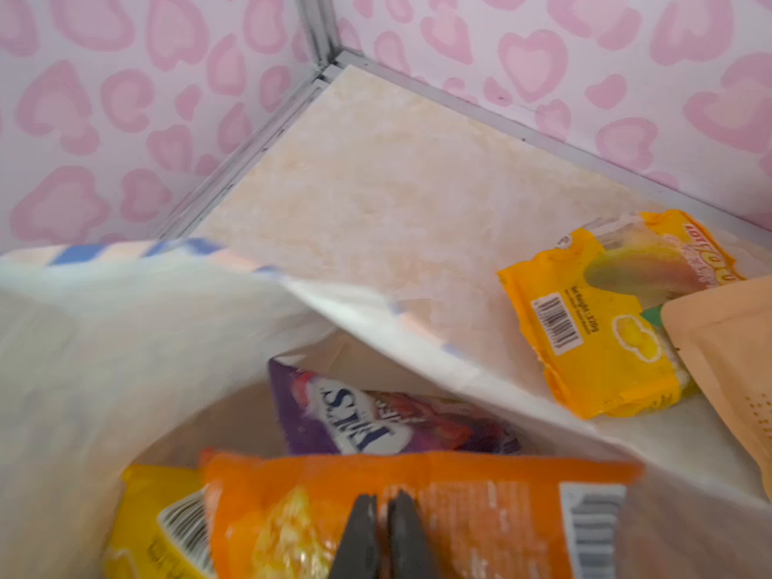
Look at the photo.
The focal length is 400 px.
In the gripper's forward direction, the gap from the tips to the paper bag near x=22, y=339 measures 39 mm.
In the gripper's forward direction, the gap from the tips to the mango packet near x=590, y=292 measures 205 mm.
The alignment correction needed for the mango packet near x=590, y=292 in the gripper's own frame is 163 mm right and 49 mm down.
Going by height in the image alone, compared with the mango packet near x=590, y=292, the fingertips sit lower.
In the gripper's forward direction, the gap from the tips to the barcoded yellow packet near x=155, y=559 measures 42 mm.
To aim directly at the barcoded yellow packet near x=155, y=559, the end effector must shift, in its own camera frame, down.
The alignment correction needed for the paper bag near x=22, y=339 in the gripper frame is 105 mm left and 22 mm up.
